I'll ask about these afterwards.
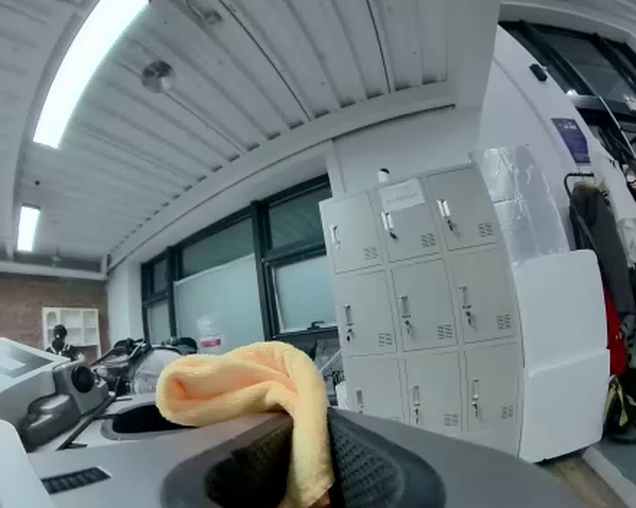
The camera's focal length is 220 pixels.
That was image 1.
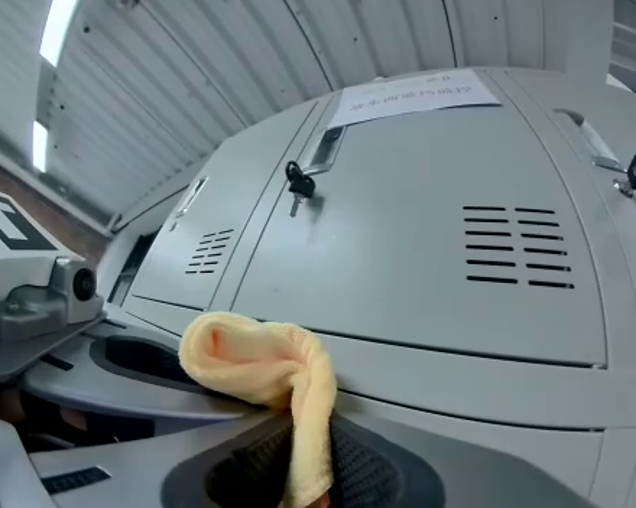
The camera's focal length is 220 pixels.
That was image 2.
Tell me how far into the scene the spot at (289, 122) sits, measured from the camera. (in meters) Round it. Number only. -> 0.4
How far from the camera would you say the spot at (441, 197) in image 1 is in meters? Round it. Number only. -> 1.1
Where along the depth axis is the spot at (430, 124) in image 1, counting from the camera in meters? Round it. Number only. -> 1.7
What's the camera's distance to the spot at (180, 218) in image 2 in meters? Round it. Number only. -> 0.4
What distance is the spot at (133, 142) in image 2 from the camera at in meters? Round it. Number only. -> 1.9
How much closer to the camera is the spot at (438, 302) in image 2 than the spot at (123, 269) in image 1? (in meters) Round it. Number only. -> 3.3
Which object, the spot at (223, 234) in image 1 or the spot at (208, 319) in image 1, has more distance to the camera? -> spot at (223, 234) in image 1
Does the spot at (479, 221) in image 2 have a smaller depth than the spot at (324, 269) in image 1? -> yes
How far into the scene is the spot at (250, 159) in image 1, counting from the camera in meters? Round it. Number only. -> 2.3
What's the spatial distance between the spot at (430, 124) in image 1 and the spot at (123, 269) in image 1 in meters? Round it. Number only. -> 5.1
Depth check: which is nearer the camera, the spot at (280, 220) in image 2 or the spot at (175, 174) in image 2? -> spot at (280, 220) in image 2
